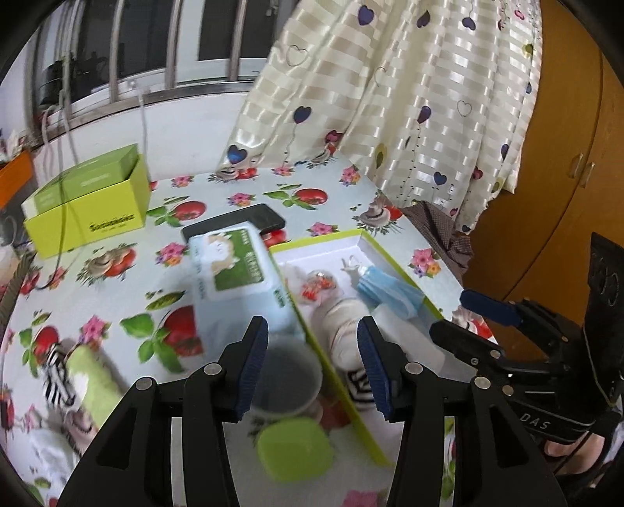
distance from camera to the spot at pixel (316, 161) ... 57.0 centimeters
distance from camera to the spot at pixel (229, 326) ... 19.5 centimeters
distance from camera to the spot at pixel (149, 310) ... 24.2 centimeters
